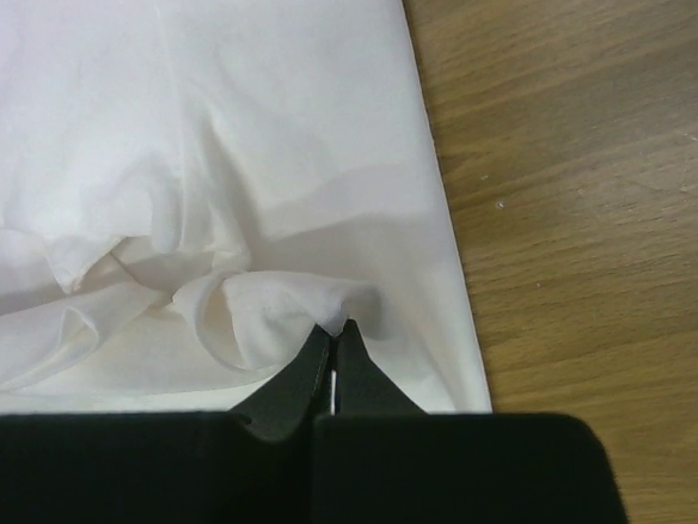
Range to pixel (562, 25)? Answer in centimetres. Format: JSON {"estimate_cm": 13.1}
Tell me which of pixel (122, 357) and pixel (567, 254) is more distant from the lens. Format: JSON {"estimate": "pixel (122, 357)"}
How far away from the viewer does pixel (142, 354) sit? Answer in centimetres. Format: JSON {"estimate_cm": 19.1}
